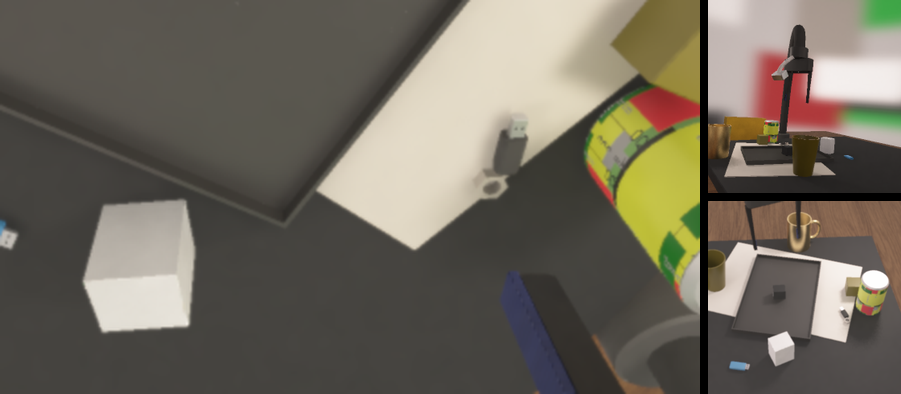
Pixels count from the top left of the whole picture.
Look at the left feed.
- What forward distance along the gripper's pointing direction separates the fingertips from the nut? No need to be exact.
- Roughly 221mm
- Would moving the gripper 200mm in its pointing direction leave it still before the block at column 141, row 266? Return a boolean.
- False
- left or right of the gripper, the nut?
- Right
